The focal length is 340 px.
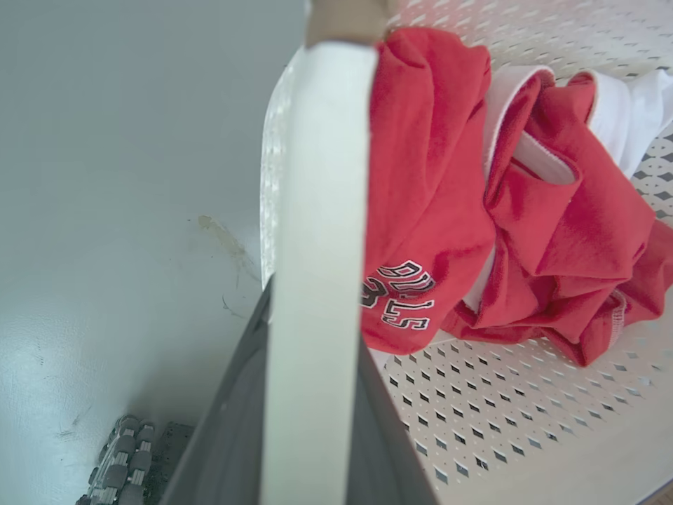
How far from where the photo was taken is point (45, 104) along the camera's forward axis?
0.289 metres

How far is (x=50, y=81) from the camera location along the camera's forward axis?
28.9cm

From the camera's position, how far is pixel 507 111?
15.3cm

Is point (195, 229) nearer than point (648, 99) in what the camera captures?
No

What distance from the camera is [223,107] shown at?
347 millimetres

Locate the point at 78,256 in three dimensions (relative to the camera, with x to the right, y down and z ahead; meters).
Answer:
(-0.254, 0.003, 0.310)

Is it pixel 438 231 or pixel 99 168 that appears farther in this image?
pixel 99 168

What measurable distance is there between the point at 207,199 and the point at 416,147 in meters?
0.290

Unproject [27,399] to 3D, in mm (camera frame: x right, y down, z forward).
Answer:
(-317, 151, 304)

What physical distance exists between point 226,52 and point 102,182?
178mm

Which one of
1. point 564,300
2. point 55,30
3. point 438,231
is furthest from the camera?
point 55,30

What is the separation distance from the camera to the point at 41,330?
302 millimetres

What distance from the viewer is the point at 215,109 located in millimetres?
344

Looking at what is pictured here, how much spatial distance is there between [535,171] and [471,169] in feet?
0.127

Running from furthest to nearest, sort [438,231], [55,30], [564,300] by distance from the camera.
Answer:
[55,30] → [564,300] → [438,231]

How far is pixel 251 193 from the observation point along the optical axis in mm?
376

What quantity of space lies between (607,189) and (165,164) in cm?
34.5

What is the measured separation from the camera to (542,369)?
0.773ft

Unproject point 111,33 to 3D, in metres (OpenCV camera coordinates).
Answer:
(-0.212, -0.209, 0.304)

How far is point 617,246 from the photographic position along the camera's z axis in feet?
0.540

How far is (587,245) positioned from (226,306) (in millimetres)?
336

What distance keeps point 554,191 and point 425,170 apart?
0.068 meters

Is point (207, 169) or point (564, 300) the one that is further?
point (207, 169)
